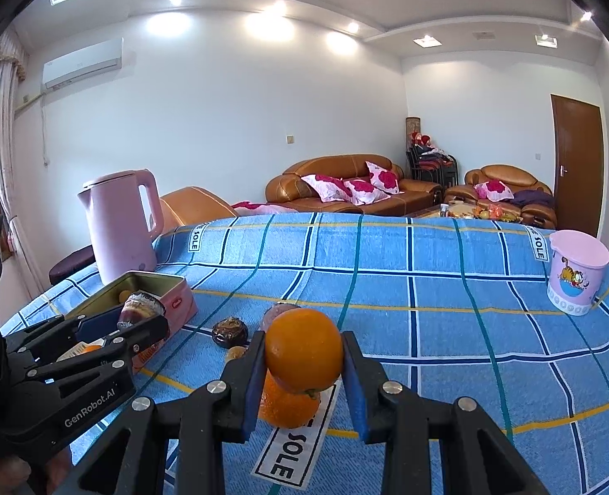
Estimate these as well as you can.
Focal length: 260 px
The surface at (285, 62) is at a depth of 2.38 m.
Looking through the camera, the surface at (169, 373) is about 0.20 m away.
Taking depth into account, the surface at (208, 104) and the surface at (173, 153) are 0.59 m apart.
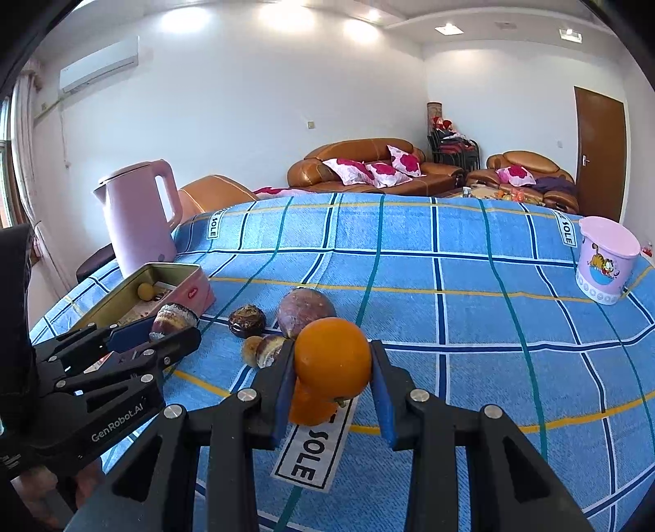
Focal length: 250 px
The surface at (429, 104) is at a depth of 3.24 m.
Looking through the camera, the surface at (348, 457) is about 0.13 m away.
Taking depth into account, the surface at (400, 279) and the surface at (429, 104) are 4.51 m apart.
